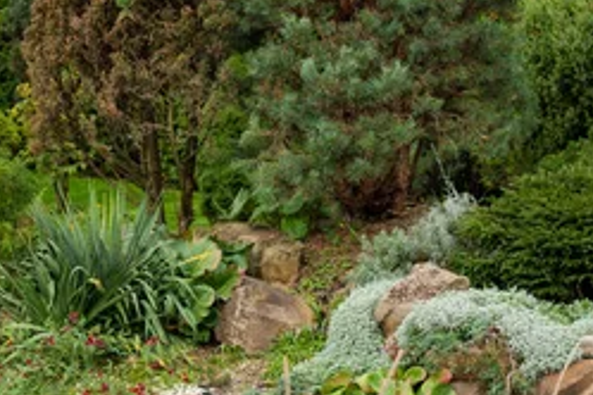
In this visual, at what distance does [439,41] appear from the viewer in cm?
767

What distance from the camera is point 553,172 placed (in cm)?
697

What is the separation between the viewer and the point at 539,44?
874cm

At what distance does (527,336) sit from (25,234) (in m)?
3.78

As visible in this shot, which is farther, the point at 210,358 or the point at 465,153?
the point at 465,153

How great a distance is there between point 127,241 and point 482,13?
132 inches

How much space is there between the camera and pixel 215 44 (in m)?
8.29

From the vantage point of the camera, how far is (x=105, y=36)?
26.8 feet

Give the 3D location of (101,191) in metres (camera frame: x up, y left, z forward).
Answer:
(0.07, 2.33, 12.04)

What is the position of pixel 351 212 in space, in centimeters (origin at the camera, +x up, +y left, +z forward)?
(-13, -44, 826)

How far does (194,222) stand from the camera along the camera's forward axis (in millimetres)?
9318

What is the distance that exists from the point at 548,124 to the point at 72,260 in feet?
13.6

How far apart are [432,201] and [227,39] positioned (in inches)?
83.5

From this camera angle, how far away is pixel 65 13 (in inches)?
327

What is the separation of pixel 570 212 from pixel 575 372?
1.37 metres

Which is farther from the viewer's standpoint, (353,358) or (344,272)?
(344,272)

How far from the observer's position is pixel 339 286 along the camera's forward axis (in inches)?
299

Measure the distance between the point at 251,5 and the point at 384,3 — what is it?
1041 millimetres

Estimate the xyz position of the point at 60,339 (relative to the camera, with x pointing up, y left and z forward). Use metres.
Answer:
(-0.87, 1.45, 6.15)

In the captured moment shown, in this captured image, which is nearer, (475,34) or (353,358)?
(353,358)

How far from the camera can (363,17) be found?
7628 mm
